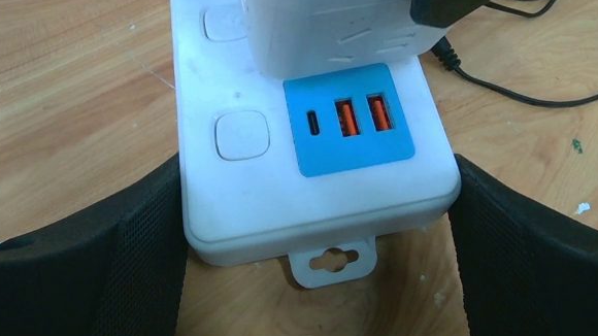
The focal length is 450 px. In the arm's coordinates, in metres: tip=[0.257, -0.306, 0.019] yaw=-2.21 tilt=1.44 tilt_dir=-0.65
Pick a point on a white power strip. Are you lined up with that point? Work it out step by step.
White power strip: at (319, 207)
Spot straight below the gripper: (328, 163)
Gap right in the picture ≈ -0.004 m
Gap up in the picture ≈ -0.024 m
Picture right, in the arm's axes = (cos(yaw), sin(yaw)) = (cos(-2.21), sin(-2.21)) = (-0.597, -0.803)
Picture up, in the arm's axes = (-sin(yaw), cos(yaw)) = (0.803, -0.597)
Move = gap right * picture right + gap up * picture up = -0.004 * (-0.597, -0.803) + (-0.024) * (0.803, -0.597) = (-0.017, 0.018) m
New position = tip + move = (0.257, -0.306) + (-0.017, 0.018) = (0.240, -0.288) m
Length of the move = sqrt((-0.017)^2 + 0.018^2) = 0.025 m
Lined up (within 0.02 m)? 0.025 >= 0.02, so no
